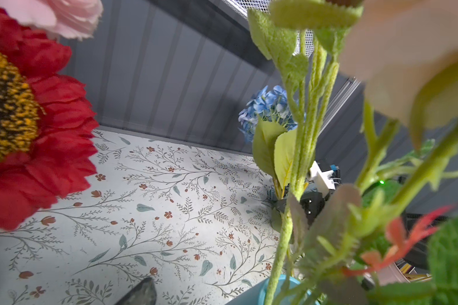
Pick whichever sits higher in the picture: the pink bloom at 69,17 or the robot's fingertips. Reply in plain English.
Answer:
The pink bloom at 69,17 is higher in the picture.
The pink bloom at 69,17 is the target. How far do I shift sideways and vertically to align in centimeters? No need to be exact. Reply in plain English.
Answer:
The alignment correction needed for the pink bloom at 69,17 in the gripper's own frame is 9 cm left and 11 cm up.
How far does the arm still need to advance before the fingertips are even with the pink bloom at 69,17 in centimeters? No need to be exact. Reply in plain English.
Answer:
Counting only the direction the gripper points, the pink bloom at 69,17 is ahead of the jaw tips by 6 cm.
